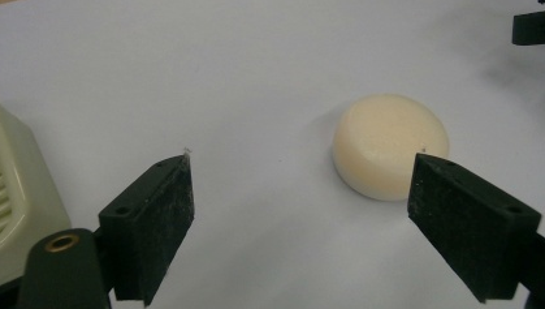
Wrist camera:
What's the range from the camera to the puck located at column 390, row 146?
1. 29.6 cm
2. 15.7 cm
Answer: 2. 15.7 cm
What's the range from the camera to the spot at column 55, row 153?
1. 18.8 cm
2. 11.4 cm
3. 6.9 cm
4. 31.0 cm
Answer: 1. 18.8 cm
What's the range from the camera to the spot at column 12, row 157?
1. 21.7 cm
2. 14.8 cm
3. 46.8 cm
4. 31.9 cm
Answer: 2. 14.8 cm
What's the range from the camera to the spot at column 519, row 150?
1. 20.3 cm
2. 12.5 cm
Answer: 1. 20.3 cm
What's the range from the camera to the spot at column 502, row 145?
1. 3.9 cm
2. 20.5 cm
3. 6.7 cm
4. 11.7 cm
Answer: 2. 20.5 cm
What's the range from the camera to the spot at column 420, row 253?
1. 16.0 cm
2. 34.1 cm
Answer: 1. 16.0 cm
